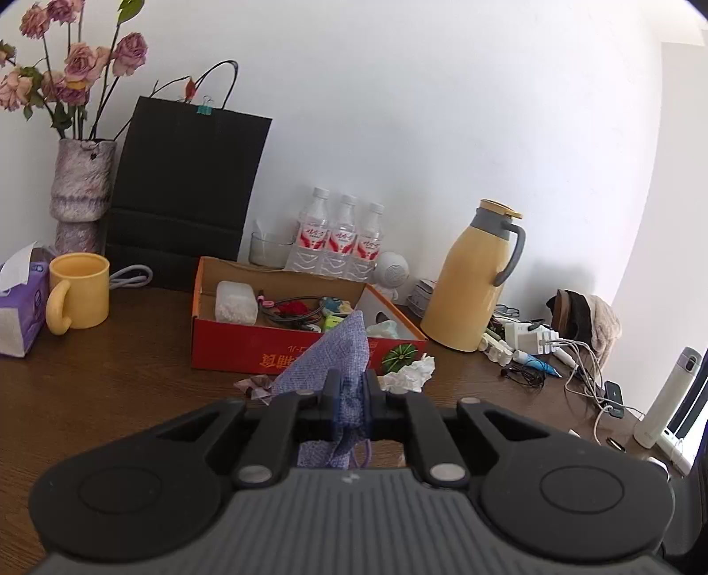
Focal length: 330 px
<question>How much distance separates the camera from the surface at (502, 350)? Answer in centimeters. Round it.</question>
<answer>about 66 cm</answer>
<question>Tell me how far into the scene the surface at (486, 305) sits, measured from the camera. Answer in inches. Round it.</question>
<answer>about 25 in</answer>
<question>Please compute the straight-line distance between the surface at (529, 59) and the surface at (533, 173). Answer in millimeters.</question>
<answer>about 360 mm</answer>
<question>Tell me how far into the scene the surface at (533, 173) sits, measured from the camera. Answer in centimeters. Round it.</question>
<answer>about 83 cm</answer>
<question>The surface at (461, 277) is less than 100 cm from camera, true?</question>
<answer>yes</answer>
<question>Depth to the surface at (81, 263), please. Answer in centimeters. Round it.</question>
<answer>about 36 cm</answer>
